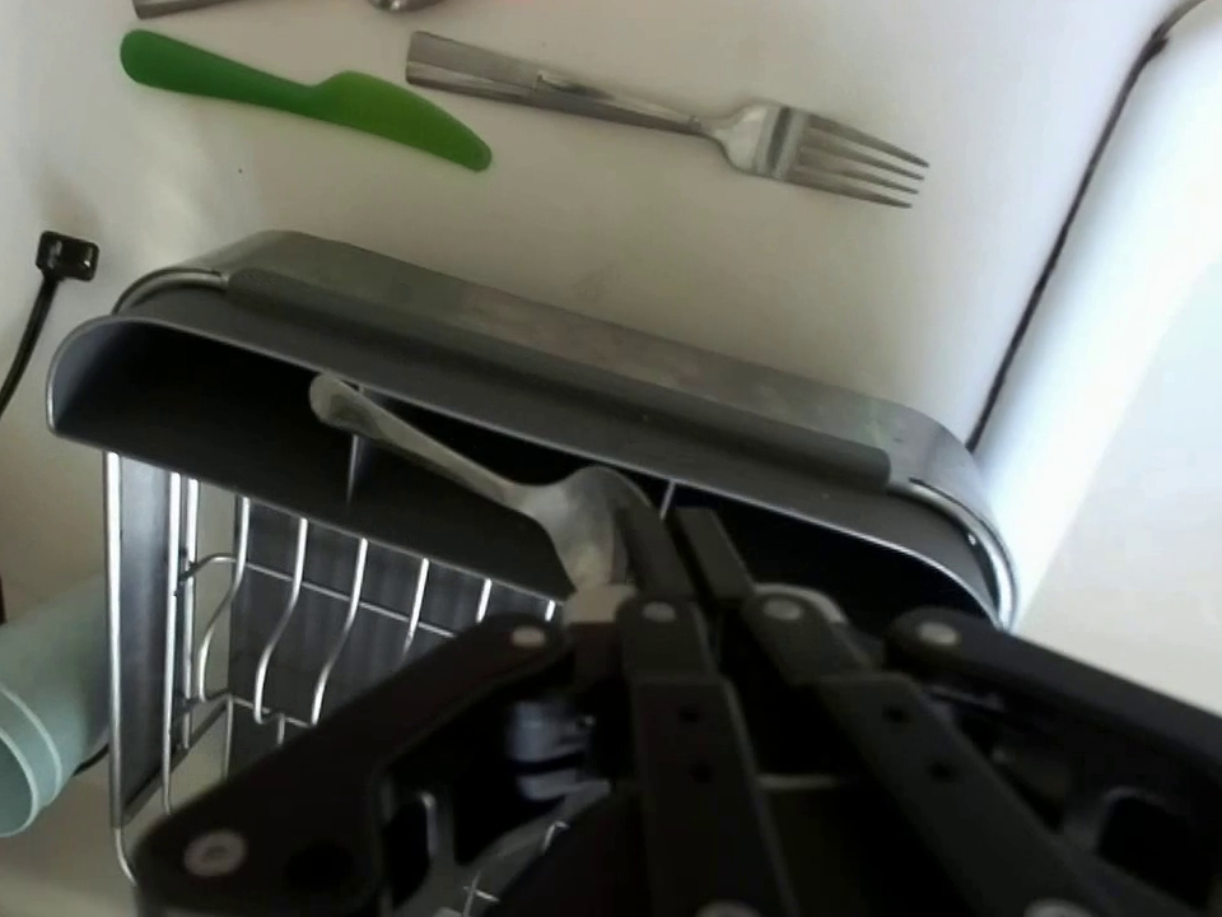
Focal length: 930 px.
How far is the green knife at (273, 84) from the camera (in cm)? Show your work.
Real size ≈ 16.8 cm
Edge pixels: (121, 45), (480, 138)
Apparent size = √((480 - 121)² + (138 - 45)²) = 371 px
Depth = focal length × real size / apparent size = 930 × 16.8 / 371 = 42.1 cm
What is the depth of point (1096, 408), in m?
0.350
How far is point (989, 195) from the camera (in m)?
0.342
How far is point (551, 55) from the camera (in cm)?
36.7
